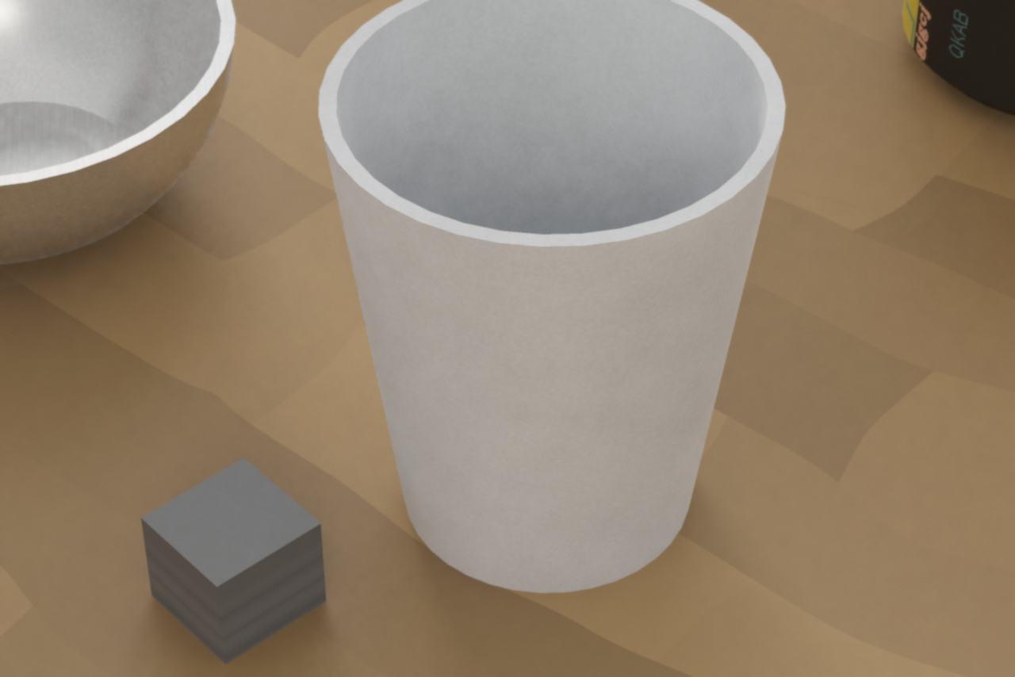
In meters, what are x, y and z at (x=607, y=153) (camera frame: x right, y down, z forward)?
(0.019, -0.035, 0.484)

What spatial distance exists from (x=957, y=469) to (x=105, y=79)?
21.5 centimetres

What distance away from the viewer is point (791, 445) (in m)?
0.51

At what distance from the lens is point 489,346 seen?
1.408 feet

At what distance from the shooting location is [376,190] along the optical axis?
419 mm

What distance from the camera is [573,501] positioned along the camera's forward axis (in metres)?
0.46

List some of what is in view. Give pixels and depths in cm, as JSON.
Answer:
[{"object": "block", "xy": [235, 560], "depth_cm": 45.7}]

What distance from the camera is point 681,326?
43.4 centimetres

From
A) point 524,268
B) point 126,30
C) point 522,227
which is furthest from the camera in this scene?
point 126,30

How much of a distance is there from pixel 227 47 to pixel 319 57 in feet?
0.23

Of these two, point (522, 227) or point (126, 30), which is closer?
point (522, 227)

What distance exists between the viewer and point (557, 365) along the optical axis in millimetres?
430

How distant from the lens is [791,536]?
1.608ft

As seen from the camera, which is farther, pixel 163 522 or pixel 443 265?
pixel 163 522

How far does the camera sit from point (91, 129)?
1.904 ft

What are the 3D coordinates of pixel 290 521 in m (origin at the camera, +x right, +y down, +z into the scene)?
(-0.039, 0.033, 0.465)

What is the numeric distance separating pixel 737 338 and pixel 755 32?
0.11 m

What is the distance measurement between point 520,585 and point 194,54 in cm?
15.8
